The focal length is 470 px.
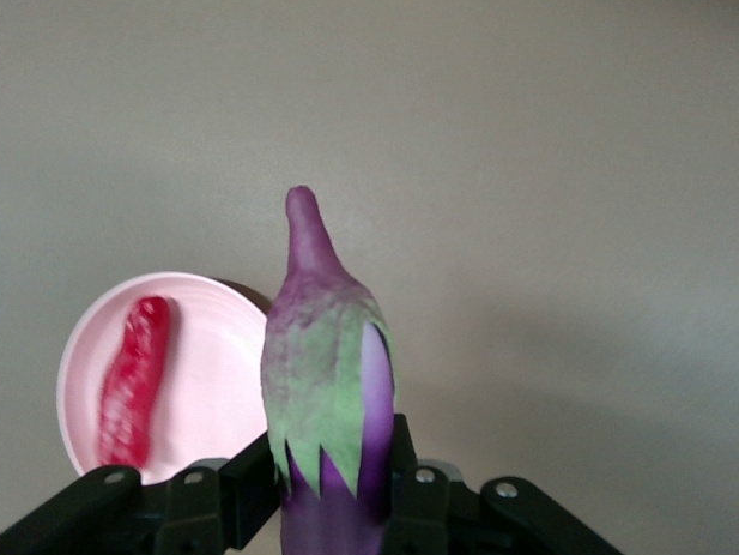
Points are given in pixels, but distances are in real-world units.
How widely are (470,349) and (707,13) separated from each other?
262 mm

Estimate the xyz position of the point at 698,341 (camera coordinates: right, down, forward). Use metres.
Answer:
(0.213, 0.041, 0.297)

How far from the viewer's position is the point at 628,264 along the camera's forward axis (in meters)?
0.304

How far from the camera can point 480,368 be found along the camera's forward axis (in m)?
0.323

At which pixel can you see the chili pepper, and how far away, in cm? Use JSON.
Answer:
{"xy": [133, 381], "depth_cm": 33.0}

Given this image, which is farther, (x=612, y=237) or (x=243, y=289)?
(x=243, y=289)

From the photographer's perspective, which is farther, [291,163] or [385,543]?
[291,163]

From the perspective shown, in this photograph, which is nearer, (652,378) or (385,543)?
(385,543)

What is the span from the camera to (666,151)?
0.299 meters

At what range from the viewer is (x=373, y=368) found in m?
0.115

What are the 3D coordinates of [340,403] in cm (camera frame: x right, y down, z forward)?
(-0.7, 3.0, 11.2)

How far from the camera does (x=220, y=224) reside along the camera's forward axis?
356 millimetres

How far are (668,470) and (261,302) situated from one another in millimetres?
303

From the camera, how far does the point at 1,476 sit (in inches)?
15.58

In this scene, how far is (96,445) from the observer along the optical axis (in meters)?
0.359

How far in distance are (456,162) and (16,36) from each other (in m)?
0.380

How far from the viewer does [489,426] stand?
32.2 centimetres

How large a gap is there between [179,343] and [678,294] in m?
0.355
